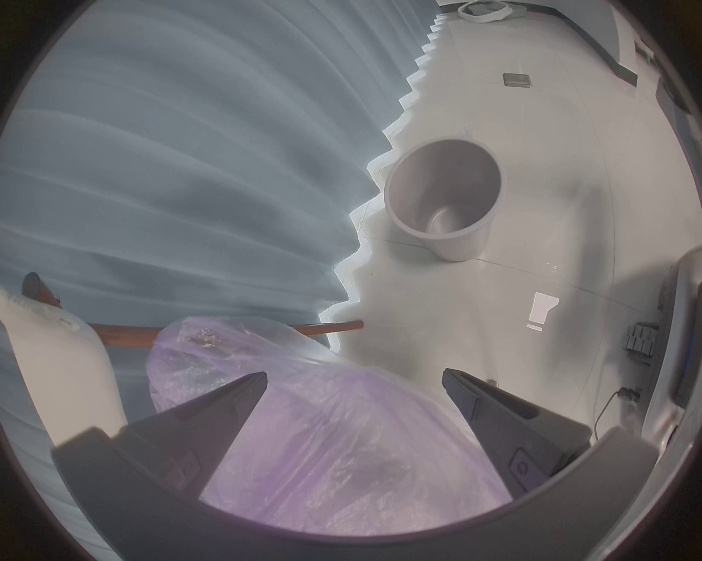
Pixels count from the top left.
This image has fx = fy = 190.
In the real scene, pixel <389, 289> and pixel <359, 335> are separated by 18.8 cm, point to point.
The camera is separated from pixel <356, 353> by 61.8 cm.
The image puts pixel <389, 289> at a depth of 58.7 cm.
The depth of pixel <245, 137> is 33.2 cm.
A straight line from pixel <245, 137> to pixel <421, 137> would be 61.8 cm long.
